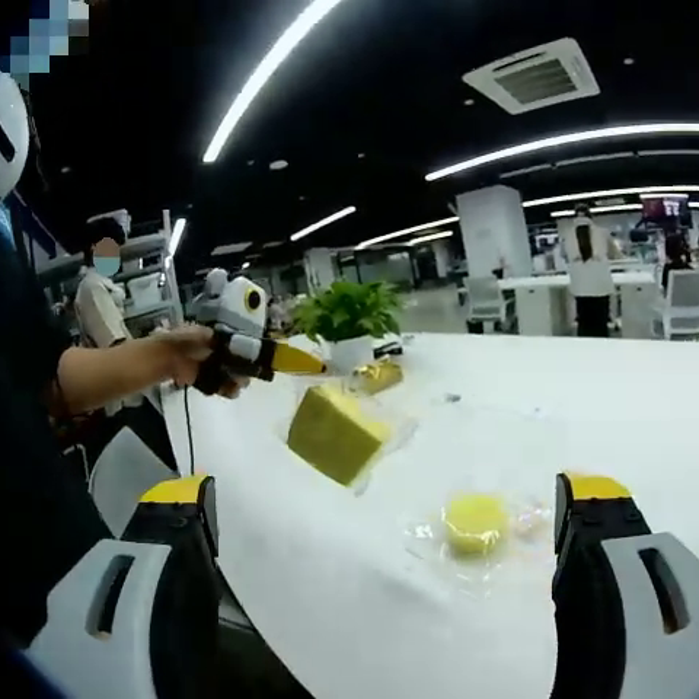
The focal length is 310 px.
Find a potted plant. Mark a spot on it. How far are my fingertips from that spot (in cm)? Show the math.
Where the fingertips would meet: at (410, 470), depth ≈ 12.8 cm
Potted plant: at (350, 313), depth ≈ 96.9 cm
Forward = object depth - fingertip depth = 96.9 - 12.8 = 84.1 cm
Right of the fingertips ≈ -11.9 cm
Down from the fingertips ≈ -15.3 cm
Total distance = √(forward² + right² + down²) = √(84.1² + (-11.9)² + (-15.3)²) = 86.3 cm
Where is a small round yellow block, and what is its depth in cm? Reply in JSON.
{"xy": [476, 517], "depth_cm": 29.5}
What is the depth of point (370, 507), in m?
0.40
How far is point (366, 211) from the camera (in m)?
5.31
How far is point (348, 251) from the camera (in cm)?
535.9
